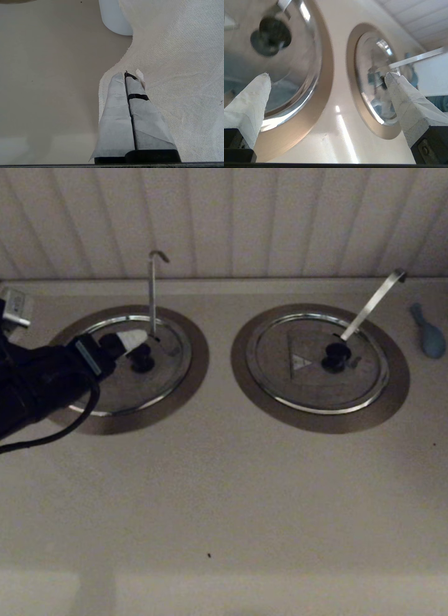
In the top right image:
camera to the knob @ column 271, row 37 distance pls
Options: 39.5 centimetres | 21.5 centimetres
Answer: 21.5 centimetres
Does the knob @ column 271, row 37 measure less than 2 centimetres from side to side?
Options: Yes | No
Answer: No
